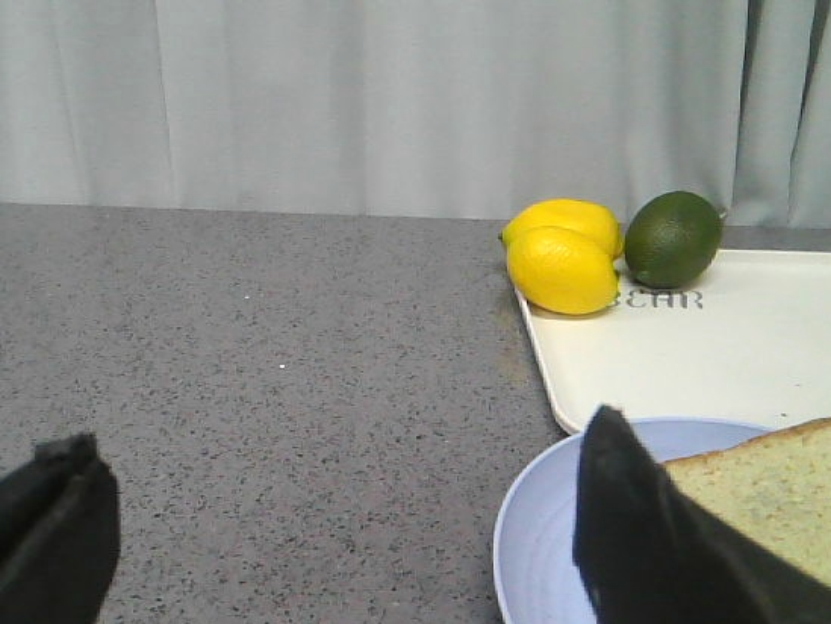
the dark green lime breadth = 6.5 cm
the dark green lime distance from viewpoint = 55.2 cm
